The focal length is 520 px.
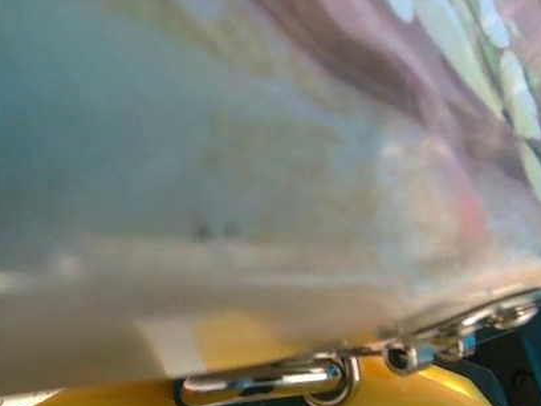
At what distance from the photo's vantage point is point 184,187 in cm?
5.4

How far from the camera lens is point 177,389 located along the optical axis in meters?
0.072

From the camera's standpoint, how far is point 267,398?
72mm

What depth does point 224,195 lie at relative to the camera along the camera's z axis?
0.057 metres

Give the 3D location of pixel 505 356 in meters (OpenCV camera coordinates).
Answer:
(0.072, 0.047, 0.161)

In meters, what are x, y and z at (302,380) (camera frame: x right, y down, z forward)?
(0.005, 0.025, 0.073)

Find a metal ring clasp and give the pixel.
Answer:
(329, 378)

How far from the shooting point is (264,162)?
6.1 cm

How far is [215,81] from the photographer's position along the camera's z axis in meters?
0.058

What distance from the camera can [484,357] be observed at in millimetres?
166

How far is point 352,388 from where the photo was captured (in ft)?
0.242
